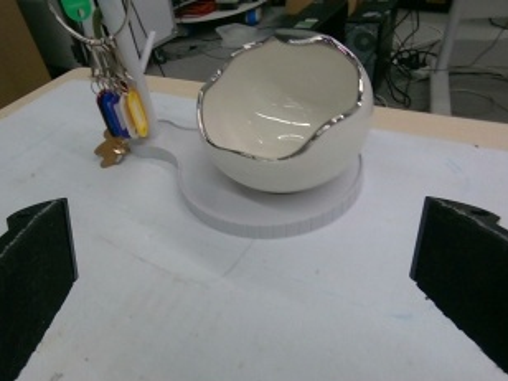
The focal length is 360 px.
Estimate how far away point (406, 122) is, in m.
0.385
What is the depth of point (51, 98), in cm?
57.5
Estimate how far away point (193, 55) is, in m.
2.419
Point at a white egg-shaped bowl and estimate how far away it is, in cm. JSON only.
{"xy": [286, 103], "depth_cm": 32.6}
